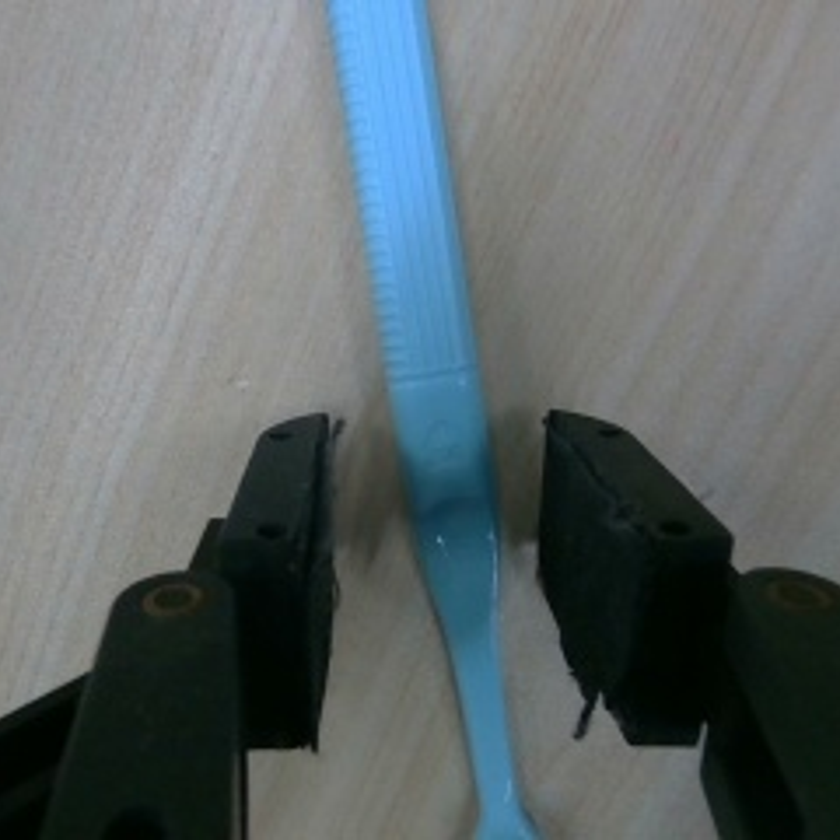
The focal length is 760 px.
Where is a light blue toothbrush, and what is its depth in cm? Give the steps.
Position in the image: (421, 253)
Opposite edges: (397, 425), (484, 411)
Size in the image = √((484 - 397)² + (425 - 411)²) = 88 px
True size ≈ 1.3 cm
Depth = focal length · true size / size in the image = 760 · 1.3 / 88 = 11.2 cm
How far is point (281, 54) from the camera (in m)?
0.102
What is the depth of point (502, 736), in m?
0.121
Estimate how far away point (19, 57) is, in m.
0.102
